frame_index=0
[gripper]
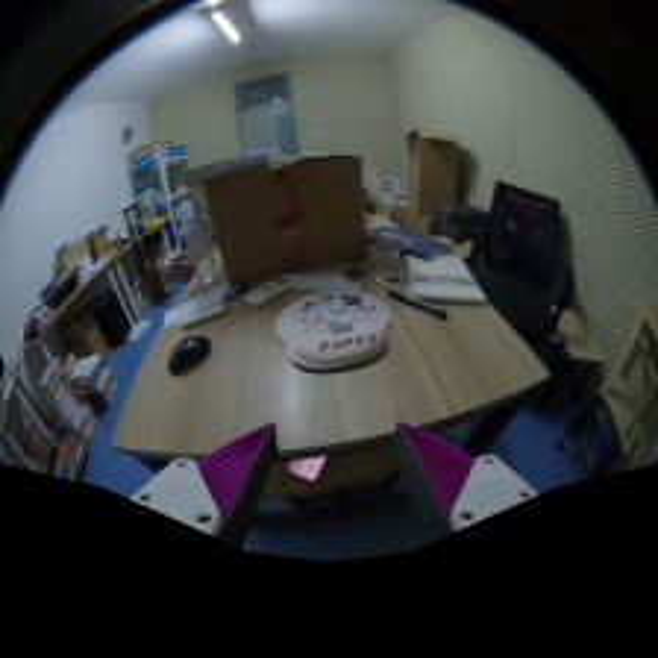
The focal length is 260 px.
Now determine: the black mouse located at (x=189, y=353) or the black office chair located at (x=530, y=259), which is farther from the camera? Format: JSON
{"value": "black office chair"}
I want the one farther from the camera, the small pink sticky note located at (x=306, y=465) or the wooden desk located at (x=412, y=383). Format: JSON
{"value": "small pink sticky note"}
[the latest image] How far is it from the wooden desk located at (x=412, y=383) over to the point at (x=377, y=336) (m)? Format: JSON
{"value_m": 0.102}
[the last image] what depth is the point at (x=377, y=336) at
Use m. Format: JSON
{"value_m": 0.428}
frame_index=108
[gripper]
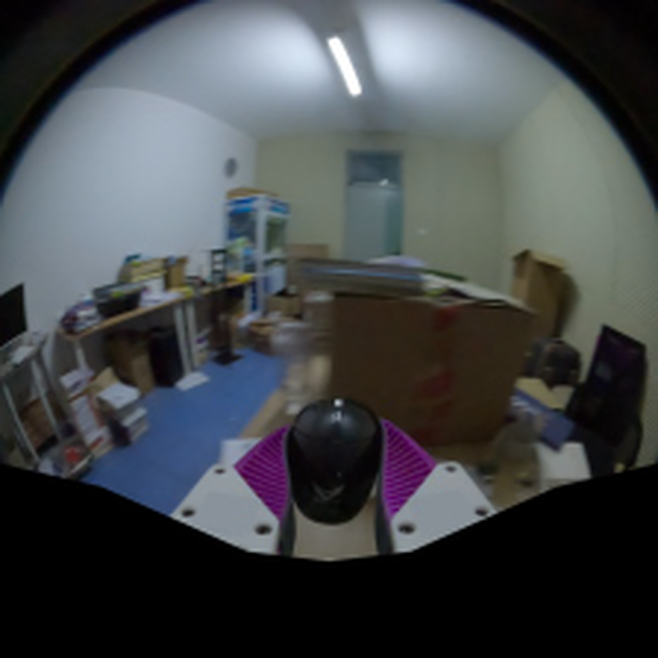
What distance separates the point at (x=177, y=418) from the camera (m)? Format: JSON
{"value_m": 1.530}
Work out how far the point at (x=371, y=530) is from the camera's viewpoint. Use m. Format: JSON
{"value_m": 0.297}
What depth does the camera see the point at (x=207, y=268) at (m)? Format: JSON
{"value_m": 2.963}
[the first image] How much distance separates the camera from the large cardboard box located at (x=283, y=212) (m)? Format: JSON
{"value_m": 0.610}
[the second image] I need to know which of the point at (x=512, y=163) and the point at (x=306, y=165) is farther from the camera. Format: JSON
{"value": "point at (x=306, y=165)"}
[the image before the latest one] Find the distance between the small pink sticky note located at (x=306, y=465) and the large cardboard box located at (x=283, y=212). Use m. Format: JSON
{"value_m": 0.623}
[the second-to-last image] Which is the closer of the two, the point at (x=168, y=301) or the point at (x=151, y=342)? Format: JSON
{"value": "point at (x=151, y=342)"}
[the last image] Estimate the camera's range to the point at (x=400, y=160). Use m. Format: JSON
{"value_m": 3.237}
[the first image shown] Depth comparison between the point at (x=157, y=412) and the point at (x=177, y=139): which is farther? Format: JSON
{"value": "point at (x=177, y=139)"}
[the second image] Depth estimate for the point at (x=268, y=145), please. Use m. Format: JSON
{"value_m": 3.632}
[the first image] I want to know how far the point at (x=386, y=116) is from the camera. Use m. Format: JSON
{"value_m": 2.850}
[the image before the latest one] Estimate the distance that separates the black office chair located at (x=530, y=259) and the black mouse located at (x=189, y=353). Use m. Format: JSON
{"value_m": 1.544}
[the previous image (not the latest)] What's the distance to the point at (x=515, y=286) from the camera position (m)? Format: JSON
{"value_m": 1.068}
